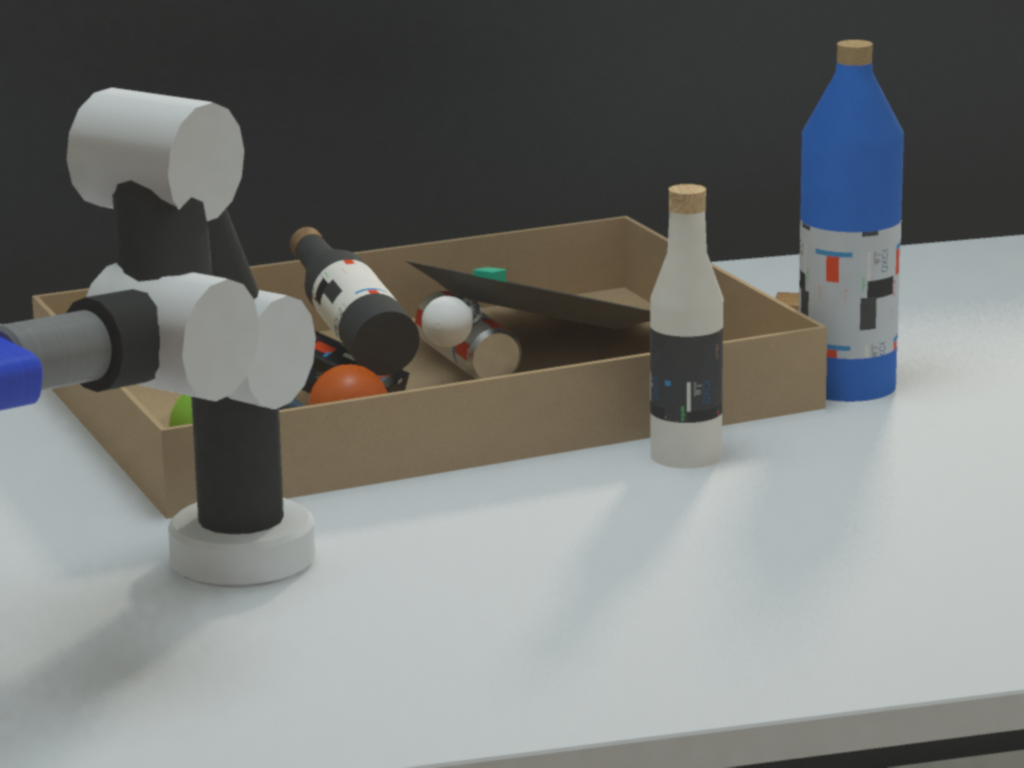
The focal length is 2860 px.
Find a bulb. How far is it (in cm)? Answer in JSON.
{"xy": [450, 320], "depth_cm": 249.2}
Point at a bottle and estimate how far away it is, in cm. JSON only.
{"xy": [853, 228], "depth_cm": 246.4}
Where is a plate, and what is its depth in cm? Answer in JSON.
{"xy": [536, 299], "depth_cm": 252.6}
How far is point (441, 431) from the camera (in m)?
2.352
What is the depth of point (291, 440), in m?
2.300
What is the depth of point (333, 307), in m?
2.464
